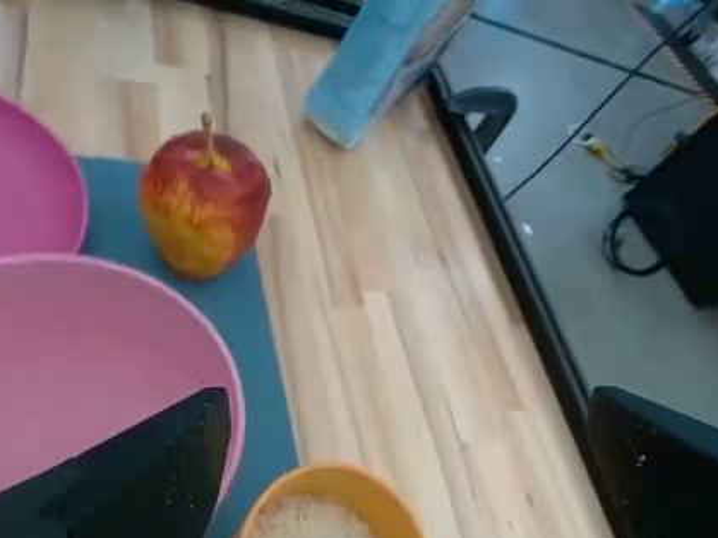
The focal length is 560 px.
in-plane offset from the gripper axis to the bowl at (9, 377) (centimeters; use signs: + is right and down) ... (-18.1, 6.6)
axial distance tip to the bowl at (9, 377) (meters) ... 0.140
